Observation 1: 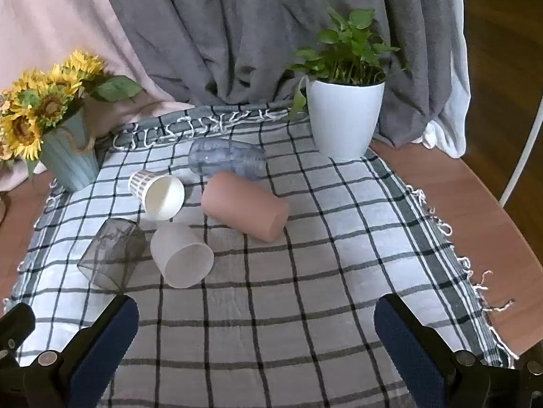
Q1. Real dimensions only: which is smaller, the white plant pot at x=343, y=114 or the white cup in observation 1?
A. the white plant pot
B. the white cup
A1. B

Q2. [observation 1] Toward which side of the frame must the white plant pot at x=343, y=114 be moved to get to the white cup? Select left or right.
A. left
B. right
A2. A

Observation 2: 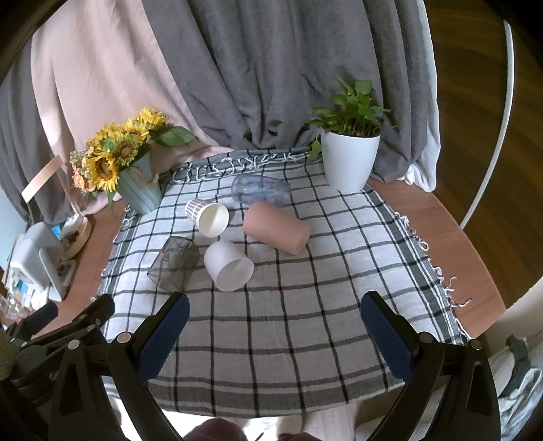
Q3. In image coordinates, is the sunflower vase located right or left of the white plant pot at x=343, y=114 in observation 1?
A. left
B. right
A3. A

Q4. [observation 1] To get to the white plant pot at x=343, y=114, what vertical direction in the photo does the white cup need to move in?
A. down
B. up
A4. B

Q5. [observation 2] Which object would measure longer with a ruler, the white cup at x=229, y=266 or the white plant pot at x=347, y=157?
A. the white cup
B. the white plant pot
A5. B

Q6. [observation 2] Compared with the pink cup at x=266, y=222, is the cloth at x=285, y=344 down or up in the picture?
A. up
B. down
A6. B

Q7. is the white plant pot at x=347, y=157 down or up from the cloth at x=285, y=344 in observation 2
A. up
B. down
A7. A

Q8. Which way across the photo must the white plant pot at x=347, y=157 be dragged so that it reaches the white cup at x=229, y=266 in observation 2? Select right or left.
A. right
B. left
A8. B

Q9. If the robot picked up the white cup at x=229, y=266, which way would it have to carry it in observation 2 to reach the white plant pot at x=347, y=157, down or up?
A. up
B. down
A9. A

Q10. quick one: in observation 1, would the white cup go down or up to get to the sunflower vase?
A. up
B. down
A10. A

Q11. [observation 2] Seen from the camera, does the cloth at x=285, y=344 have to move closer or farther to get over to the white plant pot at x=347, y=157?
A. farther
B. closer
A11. A

